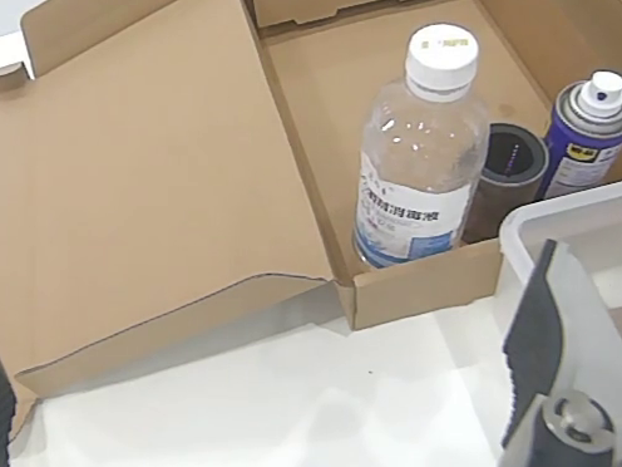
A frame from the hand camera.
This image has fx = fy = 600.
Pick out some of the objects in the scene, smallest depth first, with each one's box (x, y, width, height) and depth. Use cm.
- clear plastic bottle: [355, 24, 134, 243], 28.2 cm
- dark cylindrical roll: [461, 122, 87, 122], 36.8 cm

